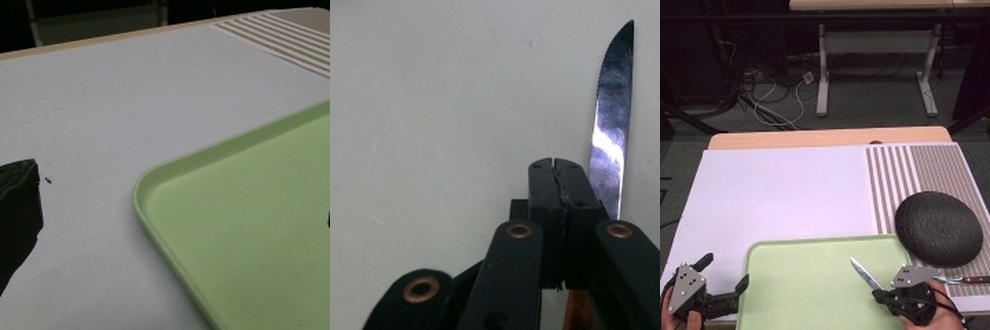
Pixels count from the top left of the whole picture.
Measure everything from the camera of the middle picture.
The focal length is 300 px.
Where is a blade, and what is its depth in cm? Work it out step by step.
Pixel: (613, 124)
Edge pixels: (595, 116), (629, 120)
Size in pixels = √((629 − 595)² + (120 − 116)²) = 34 px
Physical size ≈ 1.5 cm
Distance from the camera = focal length × physical size / size in pixels = 300 × 1.5 / 34 = 13.2 cm
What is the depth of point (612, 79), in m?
0.140
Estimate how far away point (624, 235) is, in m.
0.069
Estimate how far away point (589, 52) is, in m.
0.151
